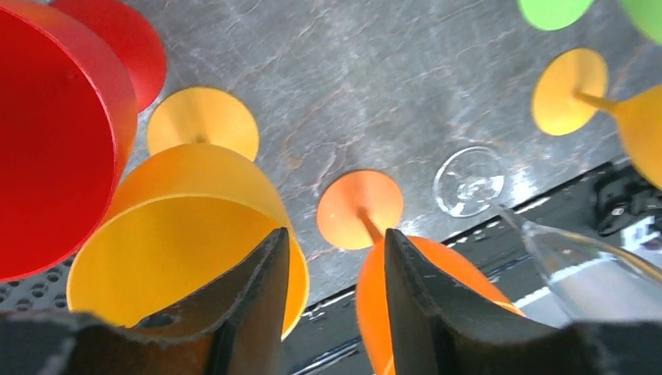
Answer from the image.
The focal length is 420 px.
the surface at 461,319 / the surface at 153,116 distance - 262 mm
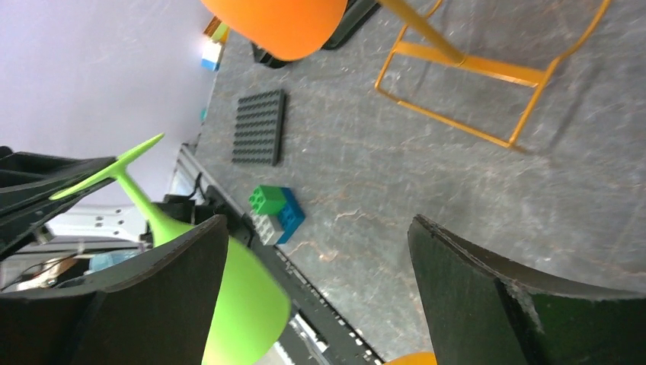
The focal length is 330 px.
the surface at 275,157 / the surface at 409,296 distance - 296 mm
